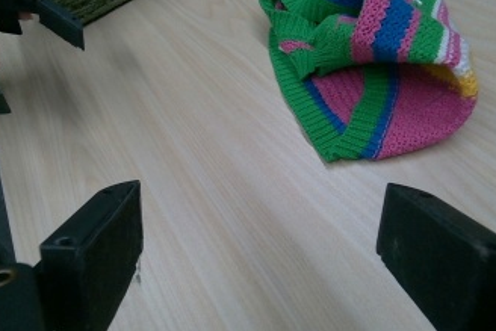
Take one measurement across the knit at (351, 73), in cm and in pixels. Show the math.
Real size ≈ 12.3 cm
Opposite edges: (277, 78), (470, 67)
Apparent size = sqrt((470 - 277)^2 + (78 - 67)^2) = 193 px
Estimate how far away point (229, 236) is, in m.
0.20
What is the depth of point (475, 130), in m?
0.20
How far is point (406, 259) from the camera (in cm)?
8.5
